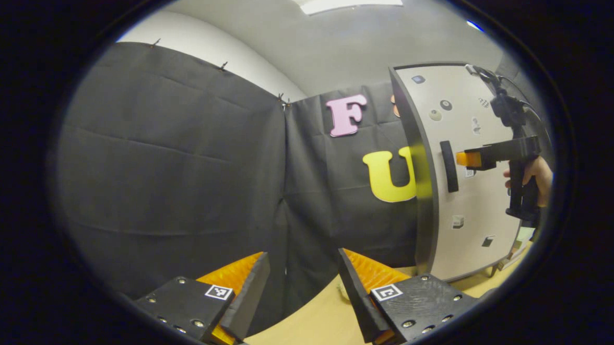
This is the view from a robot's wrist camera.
(1) what depth is the spot at (305, 205) at
Use cm. Round it. Just the number.
Solution: 104
(2) Does the spot at (410, 103) or the spot at (393, 124) sit farther from the camera?
Solution: spot at (393, 124)
(3) At what distance from the camera does the spot at (176, 90) appear? Use cm. Round it. Just the number.
Solution: 53
(4) how far away is the spot at (327, 174) from the camera in this shot
Use cm. Round it. Just the number.
Solution: 104
